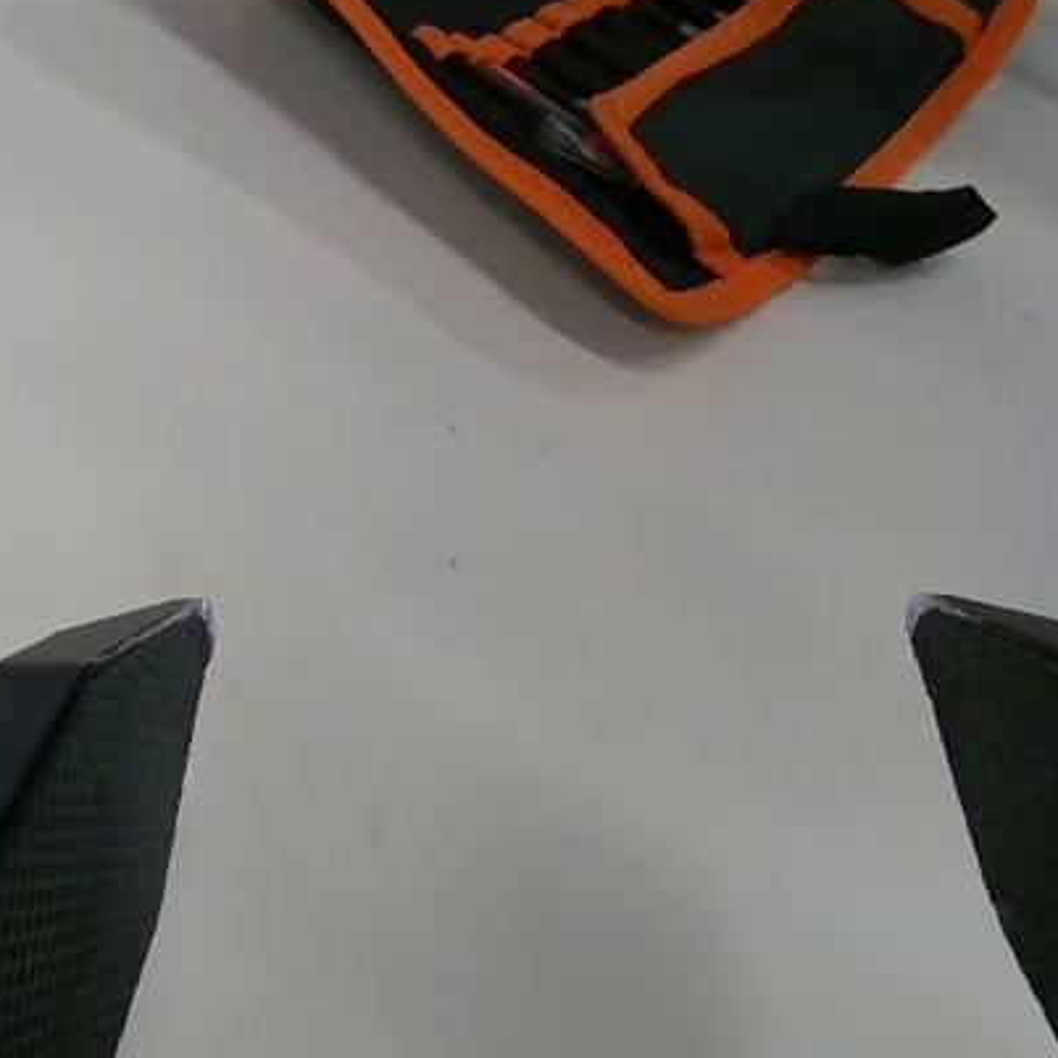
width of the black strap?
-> 1.6 centimetres.
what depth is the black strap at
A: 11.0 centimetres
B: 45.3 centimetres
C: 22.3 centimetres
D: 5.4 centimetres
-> C
